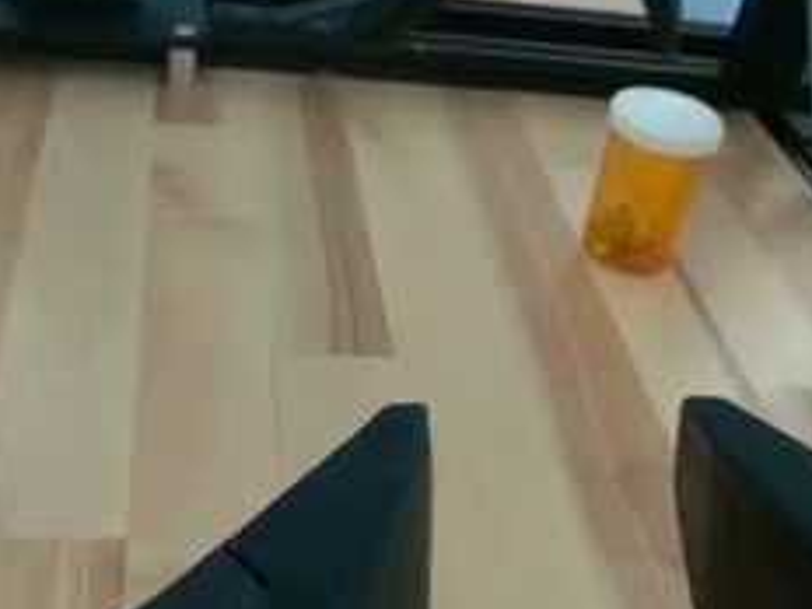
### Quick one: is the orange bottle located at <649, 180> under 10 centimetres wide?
Yes

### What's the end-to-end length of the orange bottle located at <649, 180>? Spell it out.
Seven centimetres

